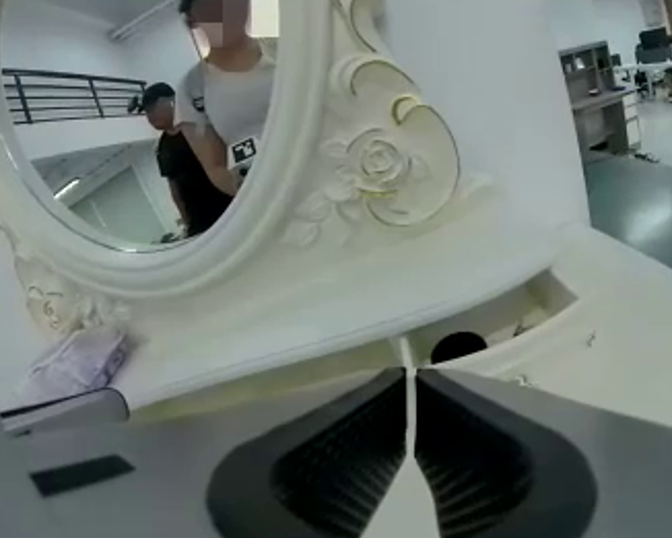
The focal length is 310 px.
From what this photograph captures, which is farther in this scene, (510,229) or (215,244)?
(215,244)

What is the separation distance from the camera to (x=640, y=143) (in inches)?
87.42

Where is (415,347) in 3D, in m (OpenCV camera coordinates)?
(0.063, 0.066, 0.252)

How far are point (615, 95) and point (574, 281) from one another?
12.273 feet

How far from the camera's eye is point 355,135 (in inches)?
11.43

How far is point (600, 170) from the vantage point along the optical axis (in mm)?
2060

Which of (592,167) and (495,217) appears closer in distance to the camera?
(495,217)

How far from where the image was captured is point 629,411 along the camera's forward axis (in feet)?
0.499

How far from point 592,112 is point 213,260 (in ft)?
12.299

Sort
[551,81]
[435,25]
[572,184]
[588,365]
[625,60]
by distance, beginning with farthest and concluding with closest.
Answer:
[625,60], [572,184], [551,81], [435,25], [588,365]

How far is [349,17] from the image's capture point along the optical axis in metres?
0.236

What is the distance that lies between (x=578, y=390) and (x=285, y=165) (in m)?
0.324

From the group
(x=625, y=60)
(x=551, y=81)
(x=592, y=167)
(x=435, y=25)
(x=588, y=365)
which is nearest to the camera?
(x=588, y=365)

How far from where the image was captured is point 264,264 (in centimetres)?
36.4

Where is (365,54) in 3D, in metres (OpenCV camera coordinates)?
(0.020, -0.203, 0.254)

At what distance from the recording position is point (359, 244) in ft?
1.132

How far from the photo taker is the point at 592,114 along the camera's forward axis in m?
2.284

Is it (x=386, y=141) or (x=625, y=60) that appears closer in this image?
(x=386, y=141)

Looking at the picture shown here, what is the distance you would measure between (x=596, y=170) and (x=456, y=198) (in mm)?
2953

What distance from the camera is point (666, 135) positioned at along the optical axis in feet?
6.688

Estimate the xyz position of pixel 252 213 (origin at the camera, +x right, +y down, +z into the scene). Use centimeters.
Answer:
(-8.7, -5.5, 32.2)

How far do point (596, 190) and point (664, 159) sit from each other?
1064 mm

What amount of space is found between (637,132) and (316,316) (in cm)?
418.6
